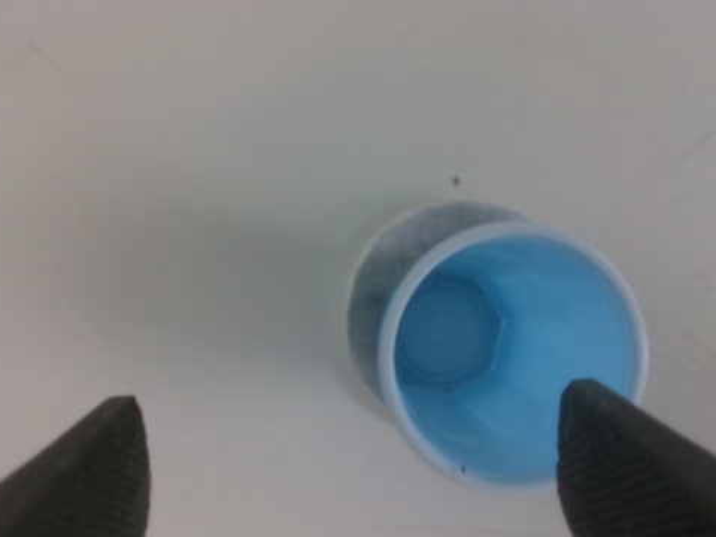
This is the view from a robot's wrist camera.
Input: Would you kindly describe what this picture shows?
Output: A blue, cup-like container with an open top is seen from above on a pale surface, with a round grey patch or disc partly visible beside it and two dark, blurry gripper fingers at the lower edge.
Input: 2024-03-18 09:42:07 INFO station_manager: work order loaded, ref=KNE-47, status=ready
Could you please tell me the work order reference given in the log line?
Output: The work order reference is KNE-47.
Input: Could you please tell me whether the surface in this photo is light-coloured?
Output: Yes, it is light-coloured.
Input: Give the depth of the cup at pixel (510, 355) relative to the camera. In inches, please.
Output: 10.2in
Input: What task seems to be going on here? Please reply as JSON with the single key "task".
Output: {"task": "handling a blue cup with the gripper, possibly picking it up or setting it down"}
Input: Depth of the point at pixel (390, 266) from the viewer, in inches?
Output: 10.4in
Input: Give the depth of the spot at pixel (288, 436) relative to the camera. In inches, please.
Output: 10.0in
